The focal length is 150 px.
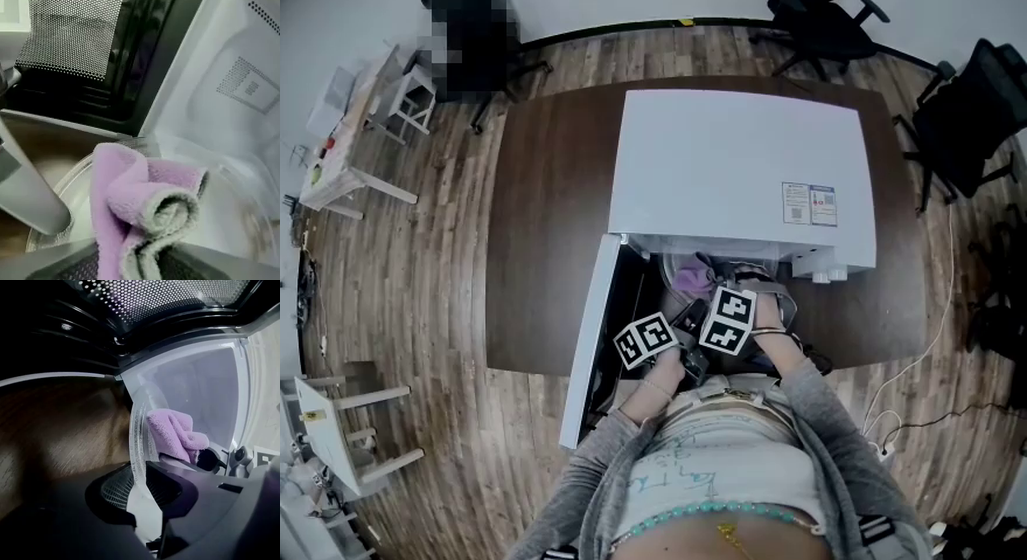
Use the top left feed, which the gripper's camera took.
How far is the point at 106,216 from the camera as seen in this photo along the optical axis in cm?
8.5

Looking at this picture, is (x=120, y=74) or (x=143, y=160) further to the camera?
(x=120, y=74)

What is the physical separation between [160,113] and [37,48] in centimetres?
16.2

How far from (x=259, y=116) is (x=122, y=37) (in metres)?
0.255

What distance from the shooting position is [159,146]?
0.608 feet

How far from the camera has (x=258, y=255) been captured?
0.128 meters

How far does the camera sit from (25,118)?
0.645ft

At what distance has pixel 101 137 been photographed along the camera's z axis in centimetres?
22.8

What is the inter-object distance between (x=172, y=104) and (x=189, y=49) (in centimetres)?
6.3

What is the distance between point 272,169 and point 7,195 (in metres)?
0.393

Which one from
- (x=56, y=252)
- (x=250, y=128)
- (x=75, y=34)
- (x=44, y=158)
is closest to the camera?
(x=56, y=252)

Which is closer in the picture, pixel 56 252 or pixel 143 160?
pixel 56 252

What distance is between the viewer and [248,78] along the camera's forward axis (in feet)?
0.609

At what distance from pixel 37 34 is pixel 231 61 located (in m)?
0.221

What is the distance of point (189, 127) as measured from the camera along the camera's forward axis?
0.209 m

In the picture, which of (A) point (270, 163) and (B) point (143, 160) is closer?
(B) point (143, 160)

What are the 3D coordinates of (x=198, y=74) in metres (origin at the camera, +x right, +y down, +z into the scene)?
(0.059, -0.068, 0.151)

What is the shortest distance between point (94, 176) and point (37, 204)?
1.69 inches

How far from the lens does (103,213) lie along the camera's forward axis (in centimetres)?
8.7

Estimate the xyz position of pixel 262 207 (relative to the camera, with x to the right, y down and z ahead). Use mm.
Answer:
(187, 95, 183)

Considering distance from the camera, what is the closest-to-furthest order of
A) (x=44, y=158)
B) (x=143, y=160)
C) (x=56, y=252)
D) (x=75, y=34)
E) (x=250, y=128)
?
(x=56, y=252)
(x=143, y=160)
(x=75, y=34)
(x=44, y=158)
(x=250, y=128)

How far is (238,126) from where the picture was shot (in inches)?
9.60

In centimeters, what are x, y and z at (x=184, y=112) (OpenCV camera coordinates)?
(5.5, -3.5, 18.9)
